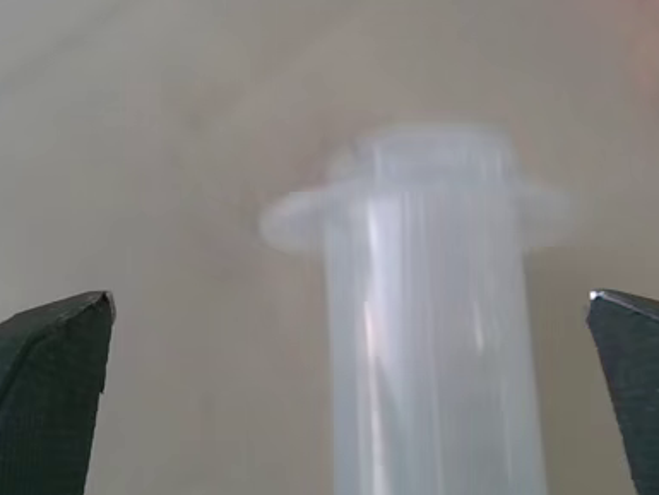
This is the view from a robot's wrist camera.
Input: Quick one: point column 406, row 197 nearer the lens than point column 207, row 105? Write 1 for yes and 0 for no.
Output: 1
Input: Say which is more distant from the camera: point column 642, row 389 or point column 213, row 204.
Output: point column 213, row 204
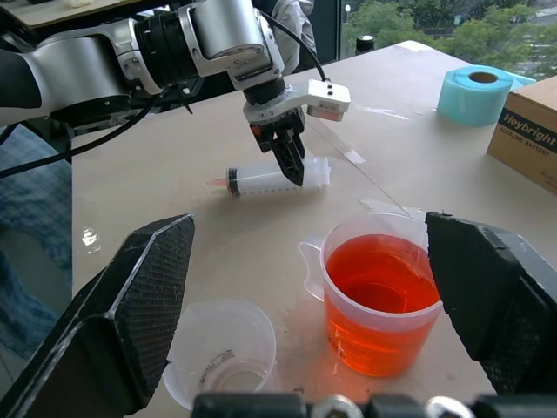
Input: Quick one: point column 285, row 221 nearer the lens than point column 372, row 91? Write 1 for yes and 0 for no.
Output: 1
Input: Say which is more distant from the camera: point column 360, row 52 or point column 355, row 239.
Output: point column 360, row 52
